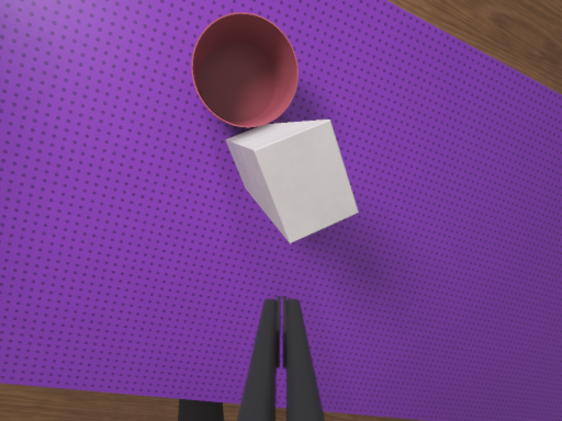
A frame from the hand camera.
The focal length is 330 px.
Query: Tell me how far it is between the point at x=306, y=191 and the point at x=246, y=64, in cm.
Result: 26 centimeters
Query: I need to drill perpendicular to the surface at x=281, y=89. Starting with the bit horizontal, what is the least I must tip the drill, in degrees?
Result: 6 deg
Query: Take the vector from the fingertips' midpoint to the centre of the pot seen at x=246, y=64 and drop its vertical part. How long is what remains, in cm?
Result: 12 centimeters
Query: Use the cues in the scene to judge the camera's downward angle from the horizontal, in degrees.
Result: 71 deg
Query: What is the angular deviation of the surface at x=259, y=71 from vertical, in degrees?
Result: 90 deg
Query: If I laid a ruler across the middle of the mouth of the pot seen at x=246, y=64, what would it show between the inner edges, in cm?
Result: 11 centimeters
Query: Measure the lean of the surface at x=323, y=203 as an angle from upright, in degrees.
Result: 90 deg
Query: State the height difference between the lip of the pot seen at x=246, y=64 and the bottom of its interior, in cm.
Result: 8 centimeters
